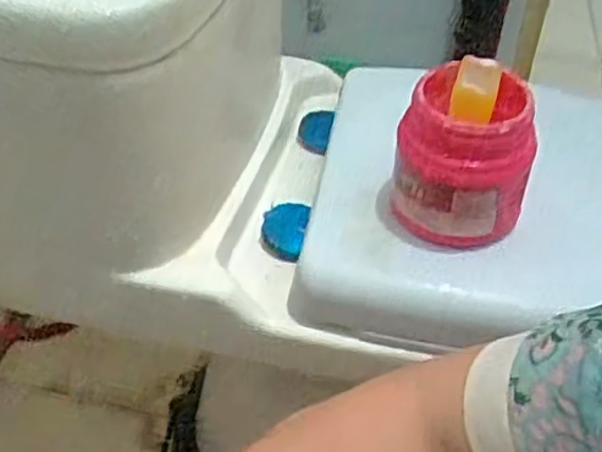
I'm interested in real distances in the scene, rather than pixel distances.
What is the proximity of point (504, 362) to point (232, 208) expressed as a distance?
36.7 centimetres

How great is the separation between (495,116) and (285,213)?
21.6 cm

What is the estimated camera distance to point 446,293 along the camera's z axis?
1.856 ft

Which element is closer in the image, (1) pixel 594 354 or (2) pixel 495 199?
(1) pixel 594 354

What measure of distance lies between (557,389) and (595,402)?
1.7cm

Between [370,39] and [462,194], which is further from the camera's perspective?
[370,39]

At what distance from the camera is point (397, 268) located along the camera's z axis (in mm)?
571

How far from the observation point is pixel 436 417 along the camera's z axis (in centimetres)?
34.2

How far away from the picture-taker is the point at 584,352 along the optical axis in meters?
0.305

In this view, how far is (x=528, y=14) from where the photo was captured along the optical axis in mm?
1192

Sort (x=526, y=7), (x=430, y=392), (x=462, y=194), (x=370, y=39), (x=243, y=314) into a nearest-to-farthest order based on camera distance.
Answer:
(x=430, y=392) → (x=462, y=194) → (x=243, y=314) → (x=370, y=39) → (x=526, y=7)

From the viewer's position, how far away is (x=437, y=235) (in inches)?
22.20

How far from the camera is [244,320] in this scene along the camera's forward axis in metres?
0.596

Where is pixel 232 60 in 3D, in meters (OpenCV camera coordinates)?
(-0.070, -0.169, 0.783)

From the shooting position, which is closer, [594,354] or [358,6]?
[594,354]

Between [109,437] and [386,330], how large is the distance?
0.486 m

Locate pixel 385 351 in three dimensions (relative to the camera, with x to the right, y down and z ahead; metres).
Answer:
(0.064, 0.096, 0.584)

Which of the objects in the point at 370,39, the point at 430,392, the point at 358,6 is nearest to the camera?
the point at 430,392

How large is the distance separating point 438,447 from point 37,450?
27.42 inches

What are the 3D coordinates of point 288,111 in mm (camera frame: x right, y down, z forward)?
(-13, -118, 794)

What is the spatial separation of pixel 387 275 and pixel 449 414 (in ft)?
0.765

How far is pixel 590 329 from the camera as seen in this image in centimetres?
30.8

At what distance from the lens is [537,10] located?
3.965ft
